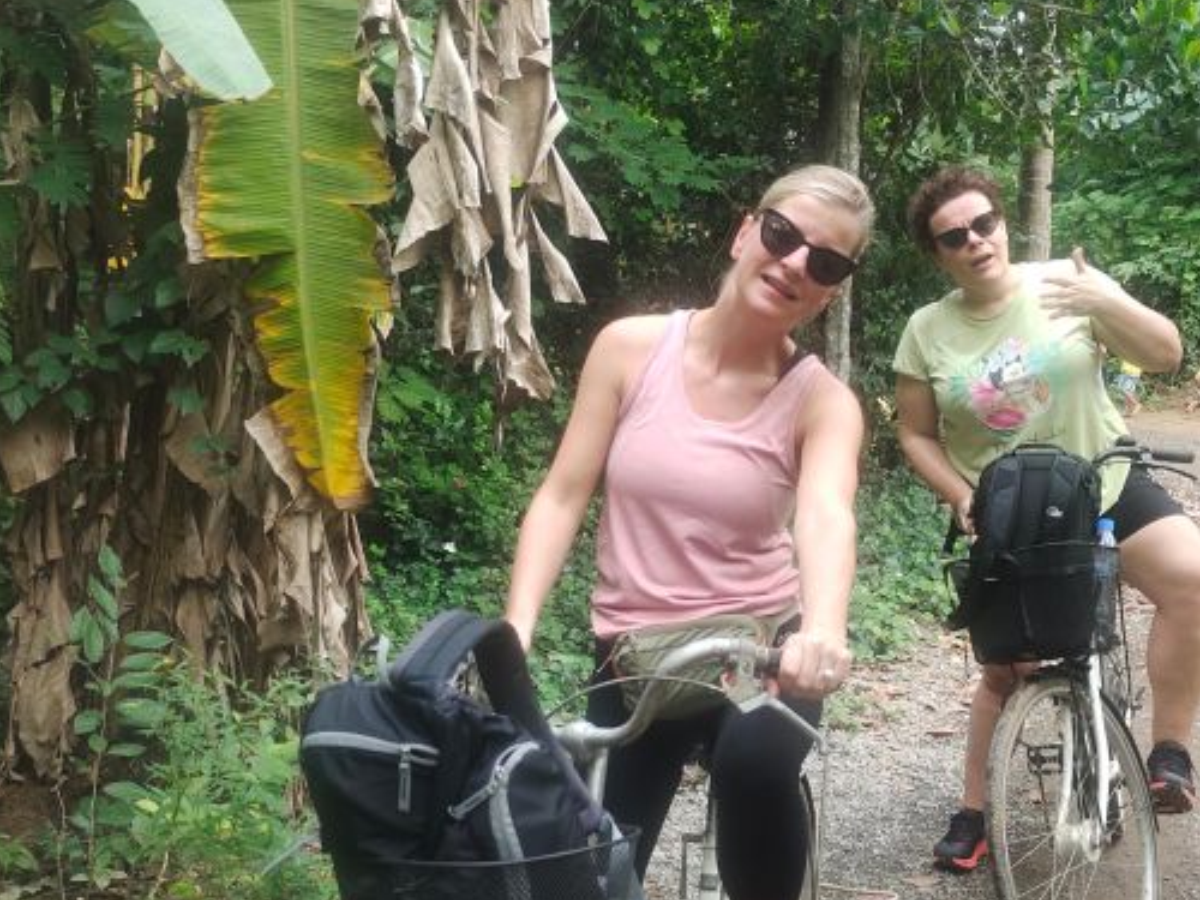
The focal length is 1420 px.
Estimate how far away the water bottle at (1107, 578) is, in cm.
390.6
